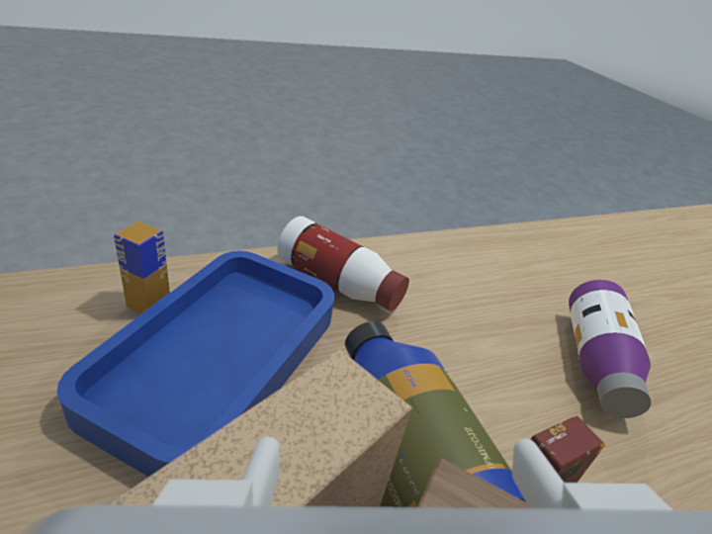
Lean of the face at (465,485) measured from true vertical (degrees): 90
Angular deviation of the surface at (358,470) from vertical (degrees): 0
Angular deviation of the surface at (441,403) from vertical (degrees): 84
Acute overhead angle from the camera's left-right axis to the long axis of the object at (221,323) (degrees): 65
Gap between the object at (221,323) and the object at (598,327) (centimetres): 18.6
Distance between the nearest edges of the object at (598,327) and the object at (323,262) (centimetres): 13.5
